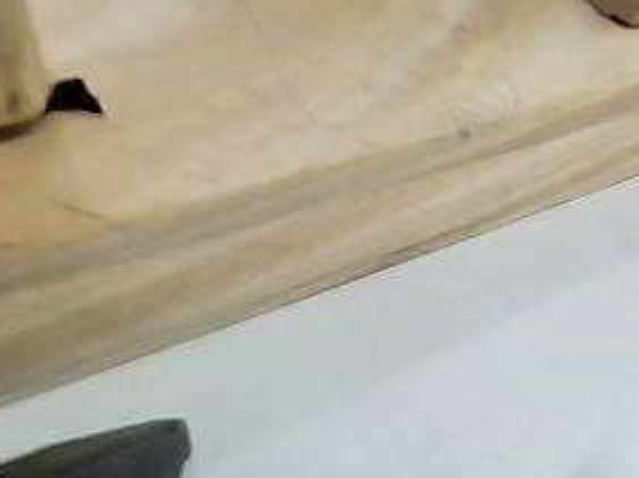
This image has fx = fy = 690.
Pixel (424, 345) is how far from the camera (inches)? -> 5.1 in
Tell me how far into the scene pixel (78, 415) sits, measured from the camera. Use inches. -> 4.5 in
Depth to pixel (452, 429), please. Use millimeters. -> 118 mm
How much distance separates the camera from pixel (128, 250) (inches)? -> 4.1 in
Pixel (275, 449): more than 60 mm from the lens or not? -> yes
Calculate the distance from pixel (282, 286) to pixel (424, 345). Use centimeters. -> 2.9 cm
